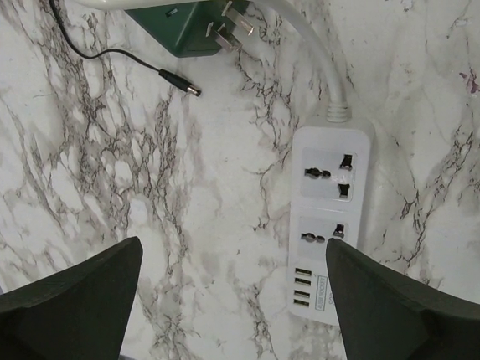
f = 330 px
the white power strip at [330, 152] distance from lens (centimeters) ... 20.6
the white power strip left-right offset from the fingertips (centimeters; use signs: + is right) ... +5.8
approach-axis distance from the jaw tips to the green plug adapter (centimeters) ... 11.5
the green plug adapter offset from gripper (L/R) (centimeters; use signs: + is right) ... -2.5
